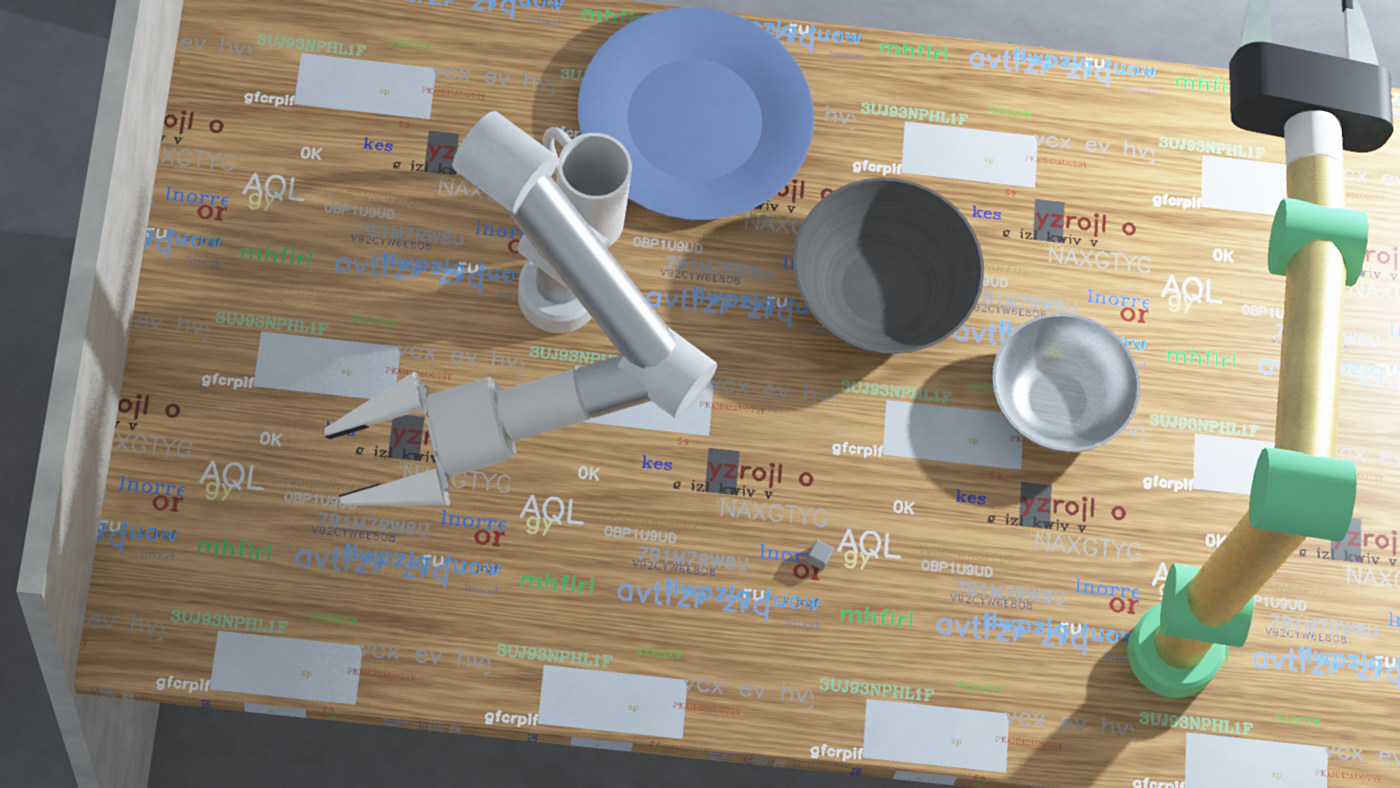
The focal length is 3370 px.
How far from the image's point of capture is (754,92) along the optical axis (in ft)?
10.424

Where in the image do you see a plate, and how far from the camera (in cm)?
[700, 111], 316.5 cm

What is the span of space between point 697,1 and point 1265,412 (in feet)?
2.992

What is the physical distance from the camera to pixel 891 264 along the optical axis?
3123 millimetres

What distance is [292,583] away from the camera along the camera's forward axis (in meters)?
2.961

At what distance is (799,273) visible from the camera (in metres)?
3.063

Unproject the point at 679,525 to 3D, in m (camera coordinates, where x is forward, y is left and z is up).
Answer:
(3.013, 0.018, -0.117)

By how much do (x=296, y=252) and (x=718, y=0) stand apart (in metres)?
0.788

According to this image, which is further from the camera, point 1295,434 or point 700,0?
point 700,0

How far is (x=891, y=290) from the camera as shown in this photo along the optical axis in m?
3.113

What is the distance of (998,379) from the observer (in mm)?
3058

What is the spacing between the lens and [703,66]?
318.3 centimetres

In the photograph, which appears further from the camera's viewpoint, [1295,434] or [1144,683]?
[1144,683]

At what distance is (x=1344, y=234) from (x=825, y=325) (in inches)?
20.55

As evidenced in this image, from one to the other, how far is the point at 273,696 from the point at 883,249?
70.0cm

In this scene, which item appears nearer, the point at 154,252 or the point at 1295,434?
the point at 1295,434

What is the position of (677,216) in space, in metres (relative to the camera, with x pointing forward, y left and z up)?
(3.106, 0.021, 0.163)

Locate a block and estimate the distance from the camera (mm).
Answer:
(819, 554), 2995 mm

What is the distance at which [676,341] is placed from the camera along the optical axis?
2.727 metres
